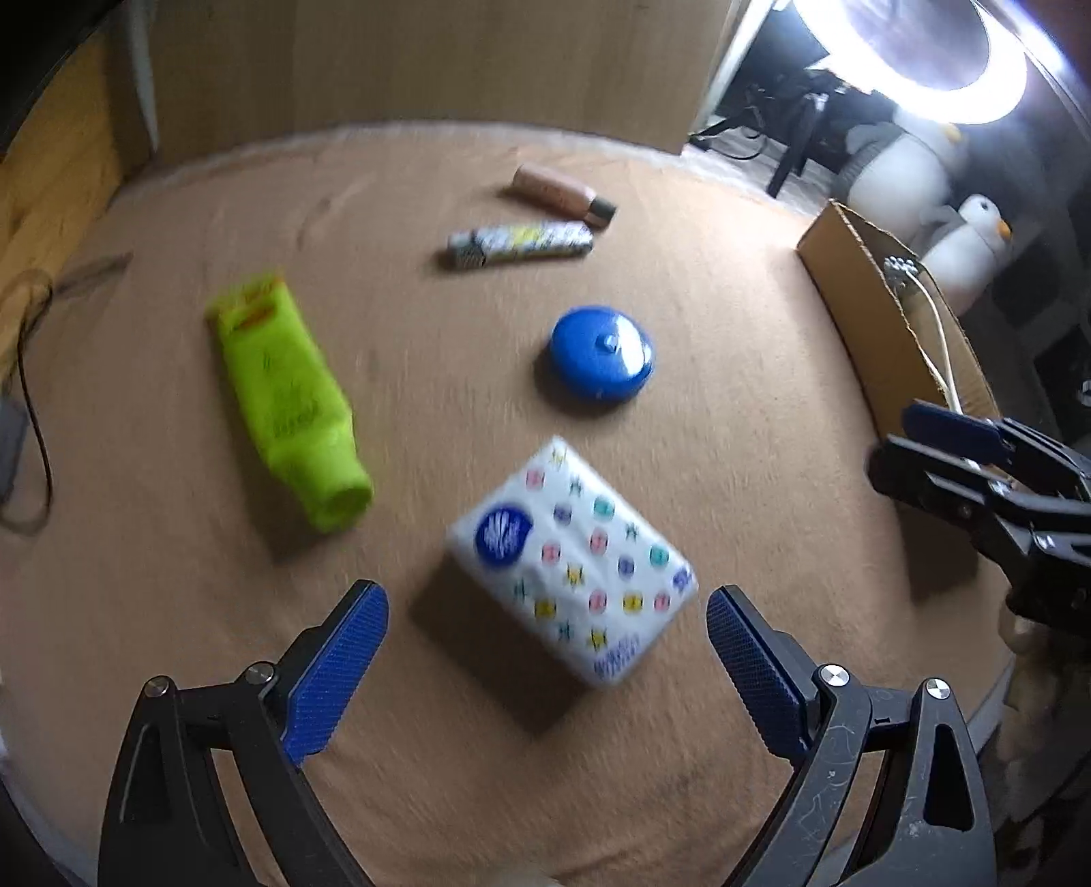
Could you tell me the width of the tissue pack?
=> about 75mm
